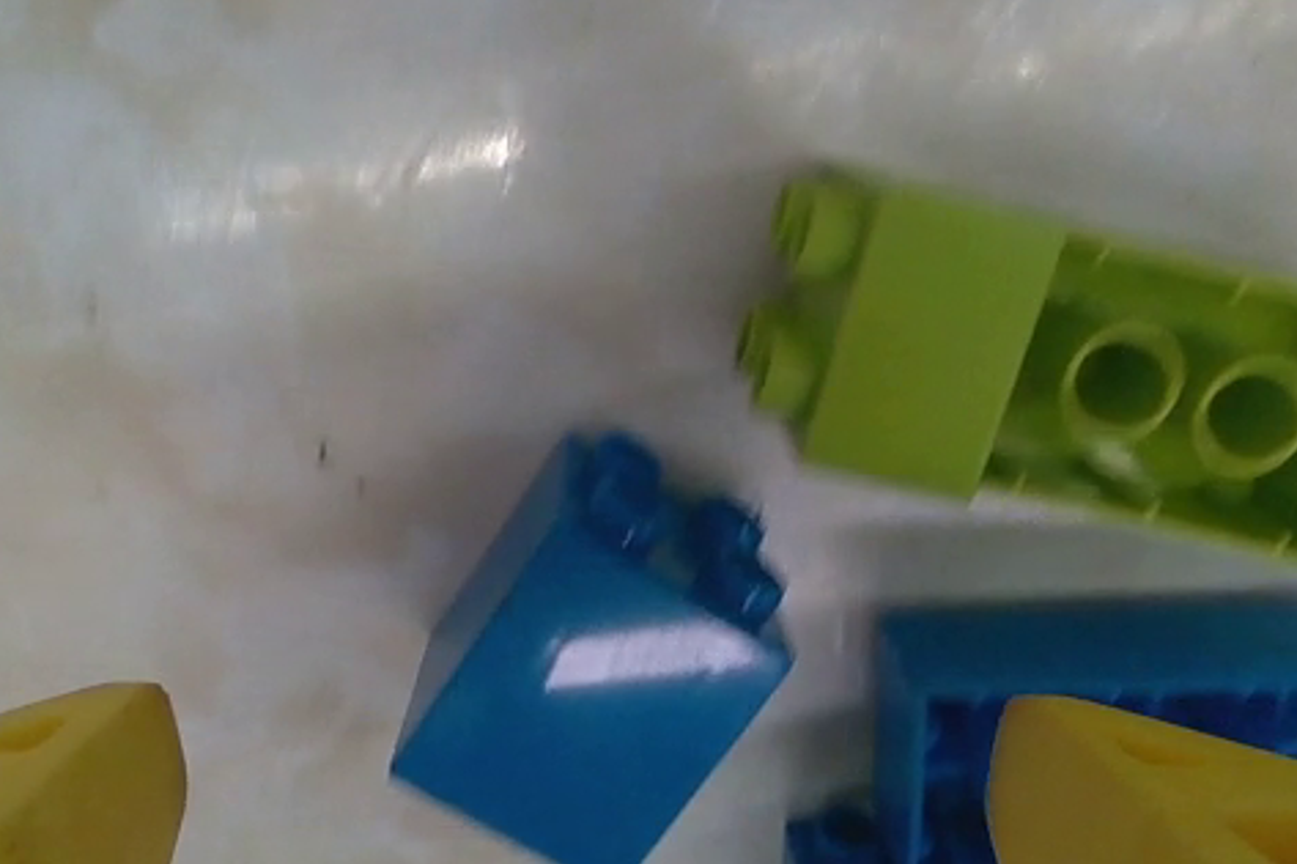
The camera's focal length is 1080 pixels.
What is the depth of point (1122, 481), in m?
0.127
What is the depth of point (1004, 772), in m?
0.092
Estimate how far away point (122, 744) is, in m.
0.083
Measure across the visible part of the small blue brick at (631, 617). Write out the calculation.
Real span ≈ 5.0 cm
Edges: (490, 829), (712, 496)
Span in pixels = sqrt((712 - 490)^2 + (829 - 496)^2) = 400 px
